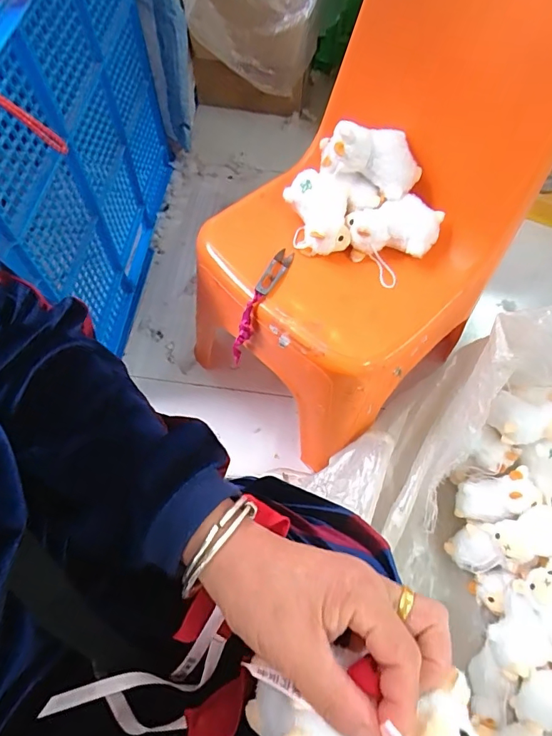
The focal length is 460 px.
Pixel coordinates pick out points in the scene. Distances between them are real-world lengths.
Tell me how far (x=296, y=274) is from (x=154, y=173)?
1.794 ft

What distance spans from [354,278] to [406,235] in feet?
0.289

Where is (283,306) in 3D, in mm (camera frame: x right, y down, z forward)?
(10, -78, 582)

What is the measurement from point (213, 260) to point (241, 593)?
459mm

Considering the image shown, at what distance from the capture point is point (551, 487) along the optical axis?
71.4cm

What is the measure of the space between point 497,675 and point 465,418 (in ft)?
1.143

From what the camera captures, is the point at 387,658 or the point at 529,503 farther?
the point at 529,503

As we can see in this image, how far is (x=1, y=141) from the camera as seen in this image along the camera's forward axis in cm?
51.3

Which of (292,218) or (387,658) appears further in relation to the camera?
(292,218)

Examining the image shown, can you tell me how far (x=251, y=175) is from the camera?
111.9cm

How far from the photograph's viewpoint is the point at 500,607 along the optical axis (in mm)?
688

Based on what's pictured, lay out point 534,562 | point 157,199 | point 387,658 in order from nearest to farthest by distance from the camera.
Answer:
1. point 387,658
2. point 534,562
3. point 157,199

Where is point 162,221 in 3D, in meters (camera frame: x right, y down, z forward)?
(-0.248, -0.319, 1.002)

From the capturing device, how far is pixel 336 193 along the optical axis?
640 mm

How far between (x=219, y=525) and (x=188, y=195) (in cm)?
95.9

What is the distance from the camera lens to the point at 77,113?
67.0 centimetres

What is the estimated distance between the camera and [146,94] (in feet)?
2.902

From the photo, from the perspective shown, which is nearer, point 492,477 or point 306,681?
point 306,681

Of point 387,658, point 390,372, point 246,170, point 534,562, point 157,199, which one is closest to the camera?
point 387,658

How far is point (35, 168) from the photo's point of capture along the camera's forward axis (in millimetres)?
577

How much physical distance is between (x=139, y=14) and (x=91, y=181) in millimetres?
342

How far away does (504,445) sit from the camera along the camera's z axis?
0.718 metres

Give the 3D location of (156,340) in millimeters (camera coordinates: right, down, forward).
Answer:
(-238, -55, 913)
